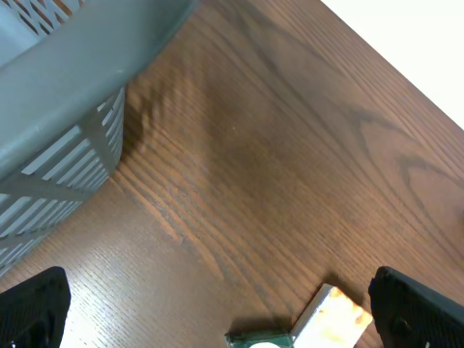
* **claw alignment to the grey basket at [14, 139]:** left: 4.9 centimetres; up: 4.6 centimetres
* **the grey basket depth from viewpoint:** 7.7 centimetres
